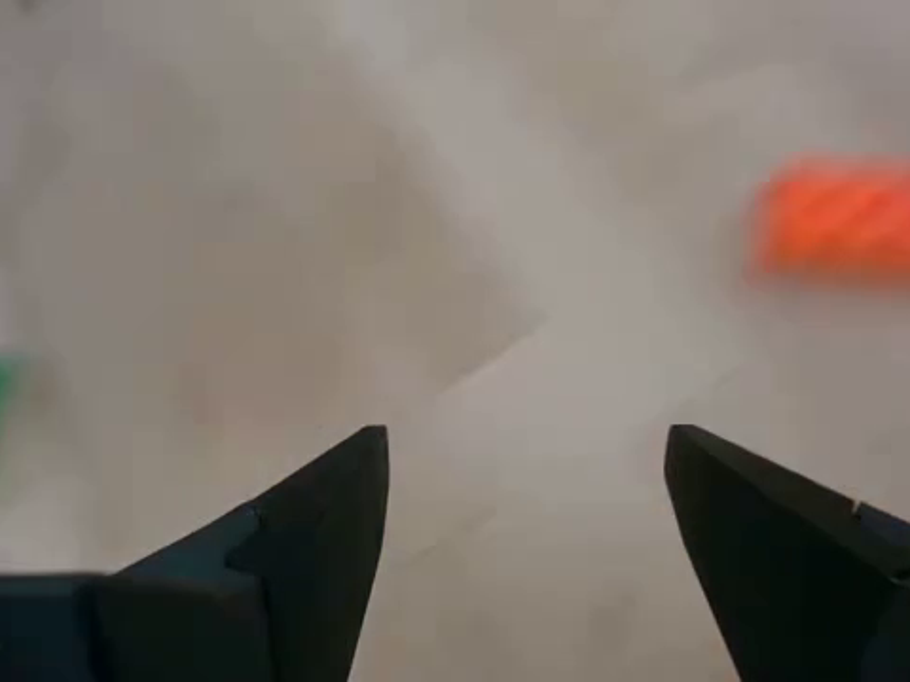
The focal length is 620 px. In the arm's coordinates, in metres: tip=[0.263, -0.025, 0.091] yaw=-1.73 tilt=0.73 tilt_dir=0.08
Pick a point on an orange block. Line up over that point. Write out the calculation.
Orange block: at (865, 220)
Where the gripper would land: (562, 503)
Error right in the image: about 0.100 m
Error up in the image: about 0.084 m
Image right, in the arm's axes = (cos(yaw), sin(yaw)) = (cos(-1.73), sin(-1.73)) = (-0.159, -0.987)
Image up, in the arm's axes = (-sin(yaw), cos(yaw)) = (0.987, -0.159)
Move = error right * image right + error up * image up = 0.100 * (-0.159, -0.987) + 0.084 * (0.987, -0.159) = (0.067, -0.112) m
Goal = tip + move = (0.263, -0.025) + (0.067, -0.112) = (0.330, -0.137) m
Distance to move = sqrt(0.067^2 + (-0.112)^2) = 0.131 m
Already lined up (within 0.02 m)? 0.131 >= 0.02, so no
